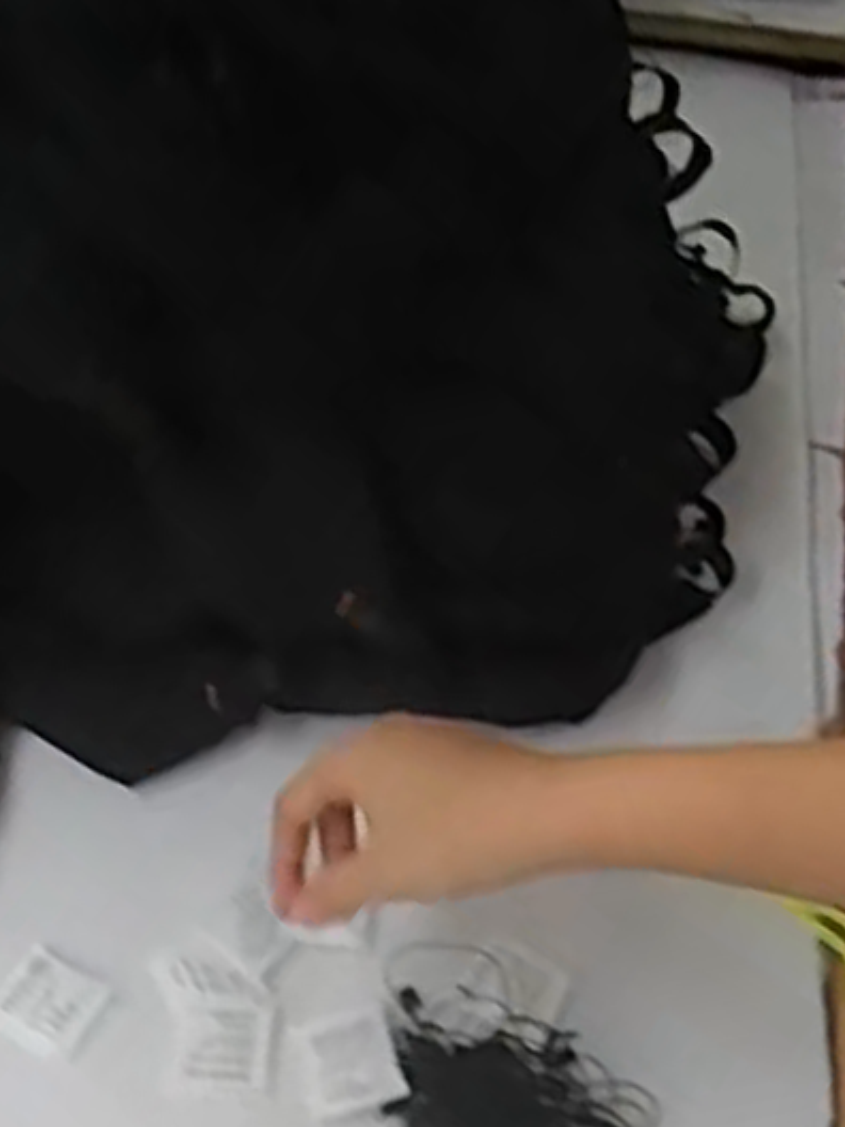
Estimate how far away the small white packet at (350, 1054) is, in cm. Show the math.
Edge pixels: (329, 1013), (362, 1112)
Actual size ≈ 4.2 cm
Size in the image = √((362 − 329)² + (1112 − 1013)²) = 104 px
Focal length ≈ 1490 px
Distance = focal length × actual size ÷ size in the image = 1490 × 4.2 ÷ 104 = 60.2 cm
